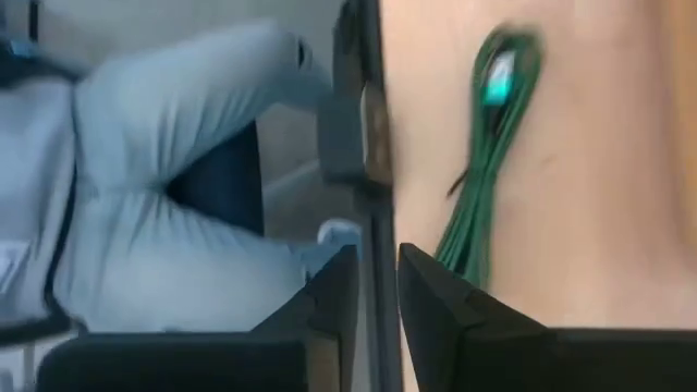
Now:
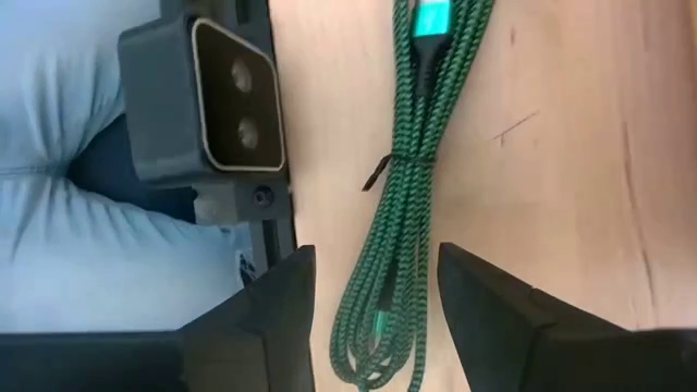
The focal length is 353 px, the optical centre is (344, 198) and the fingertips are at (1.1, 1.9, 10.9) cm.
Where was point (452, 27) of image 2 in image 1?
[509, 99]
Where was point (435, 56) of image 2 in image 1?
[497, 115]
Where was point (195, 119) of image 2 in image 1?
[360, 150]
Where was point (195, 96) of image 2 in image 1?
[360, 138]
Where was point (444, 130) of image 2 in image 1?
[503, 159]
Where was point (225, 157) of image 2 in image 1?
[371, 172]
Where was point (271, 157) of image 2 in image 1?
[387, 169]
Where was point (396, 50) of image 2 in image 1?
[473, 108]
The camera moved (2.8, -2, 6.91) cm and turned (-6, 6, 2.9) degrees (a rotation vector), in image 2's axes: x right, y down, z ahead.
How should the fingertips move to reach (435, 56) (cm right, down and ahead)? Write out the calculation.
In image 1: (497, 115)
Lens distortion: small
Corrected for the turn = (497, 115) rotated by (6, -6, -2.9) degrees = (454, 72)
Disparity in x = 454 - 435 = 19 px
Pixels from centre = 454 - 344 = 110 px
Depth = (focal length * move right - pixels from centre * move ahead) / disparity = (353 * 2.8 - 110 * 6.91) / 19 = (988.4 - 760.1) / 19 = 228.3 / 19 = 12.0 cm
Right of the camera = (x - centre x) * depth / focal length = (435 - 344) * 12.0 / 353 = 3.1 cm
Down from the camera = (y - centre y) * depth / focal length = (56 - 198) * 12.0 / 353 = -4.8 cm
From the fingertips = (right, down, depth) - fingertips = (3.1, -4.8, 12.0) - (1.1, 1.9, 10.9) = (2.0, -6.7, 1.1) cm
Would closing now pinch that exact spot? no
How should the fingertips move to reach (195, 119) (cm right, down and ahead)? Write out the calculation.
In image 1: (360, 150)
Lens distortion: small
Corrected for the turn = (360, 150) rotated by (6, -6, -2.9) degrees = (319, 112)
Disparity in x = 319 - 195 = 124 px
Pixels from centre = 319 - 344 = -25 px
Depth = (focal length * move right - pixels from centre * move ahead) / disparity = (353 * 2.8 - (-25) * 6.91) / 124 = (988.4 - (-172.75)) / 124 = 1161.15 / 124 = 9.4 cm
Right of the camera = (x - centre x) * depth / focal length = (195 - 344) * 9.4 / 353 = -4.0 cm
Down from the camera = (y - centre y) * depth / focal length = (119 - 198) * 9.4 / 353 = -2.1 cm
From the fingertips = (right, down, depth) - fingertips = (-4.0, -2.1, 9.4) - (1.1, 1.9, 10.9) = (-5.1, -4.0, -1.5) cm
Would closing now pinch that exact spot? no
